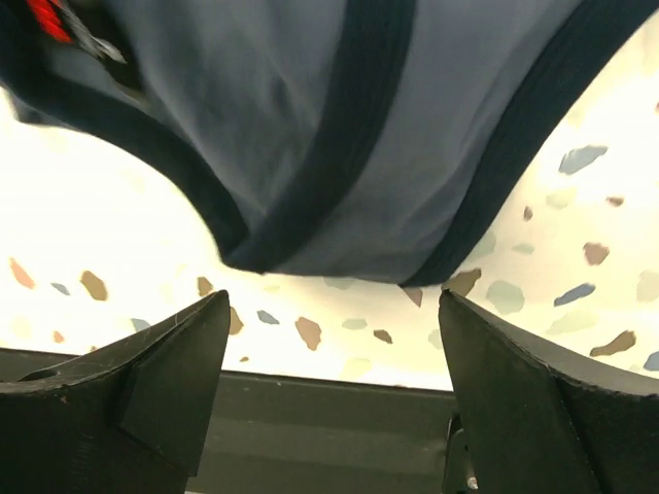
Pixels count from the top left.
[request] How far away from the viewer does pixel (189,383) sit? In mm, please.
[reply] about 110 mm
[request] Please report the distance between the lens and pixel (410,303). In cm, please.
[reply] about 17.9 cm
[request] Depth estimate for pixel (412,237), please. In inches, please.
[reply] about 5.5 in
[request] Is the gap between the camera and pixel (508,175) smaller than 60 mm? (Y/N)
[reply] N
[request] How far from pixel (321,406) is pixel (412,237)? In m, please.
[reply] about 0.122 m
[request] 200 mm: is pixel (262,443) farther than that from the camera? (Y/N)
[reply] Y
